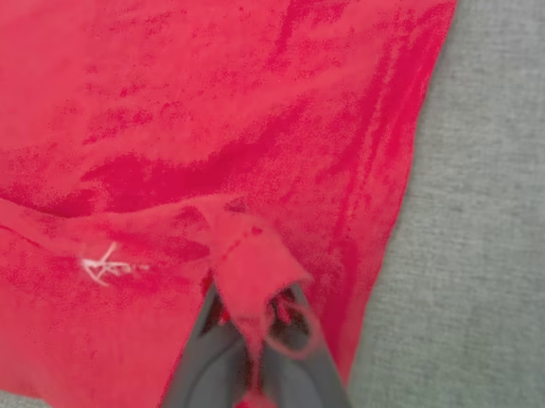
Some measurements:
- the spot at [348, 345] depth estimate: 13.4 centimetres
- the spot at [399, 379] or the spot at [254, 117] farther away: the spot at [254, 117]
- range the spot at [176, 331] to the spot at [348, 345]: 5.1 centimetres
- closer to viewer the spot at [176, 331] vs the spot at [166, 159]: the spot at [176, 331]
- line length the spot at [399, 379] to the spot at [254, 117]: 9.3 centimetres
